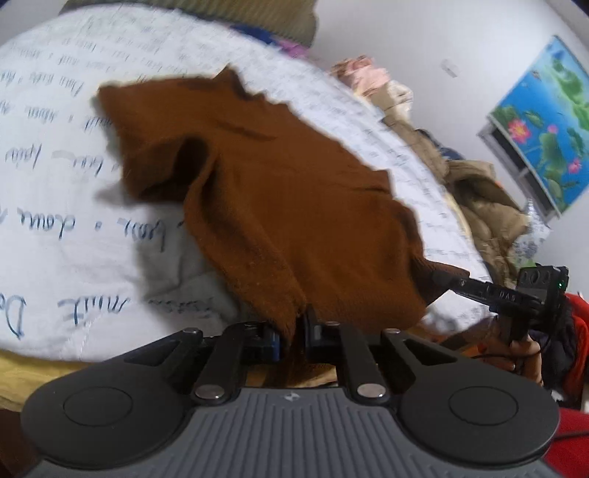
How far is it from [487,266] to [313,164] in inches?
23.99

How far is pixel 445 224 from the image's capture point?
0.59 m

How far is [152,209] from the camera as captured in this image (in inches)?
7.27

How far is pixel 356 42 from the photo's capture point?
1948 mm

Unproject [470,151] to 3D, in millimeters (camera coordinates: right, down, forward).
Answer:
(1597, -834, 1984)

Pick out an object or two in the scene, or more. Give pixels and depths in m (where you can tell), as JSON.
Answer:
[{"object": "brown sweater", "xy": [280, 206]}, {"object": "bed cover", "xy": [55, 221], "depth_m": 0.132}]

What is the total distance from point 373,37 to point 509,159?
64.26 inches

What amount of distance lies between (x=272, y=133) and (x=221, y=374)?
0.34 m

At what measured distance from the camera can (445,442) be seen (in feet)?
0.13

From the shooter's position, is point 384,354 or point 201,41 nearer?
point 384,354

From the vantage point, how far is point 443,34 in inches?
62.19

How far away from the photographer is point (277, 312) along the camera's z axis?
11.6 centimetres

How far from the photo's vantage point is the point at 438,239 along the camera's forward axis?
496 mm

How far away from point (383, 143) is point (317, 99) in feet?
0.68

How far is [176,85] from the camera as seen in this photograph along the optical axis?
30.3 cm

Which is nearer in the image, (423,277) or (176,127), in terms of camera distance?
(176,127)

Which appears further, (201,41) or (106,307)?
(201,41)

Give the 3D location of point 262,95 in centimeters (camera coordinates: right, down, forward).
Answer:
(-4.9, -25.3, 41.8)
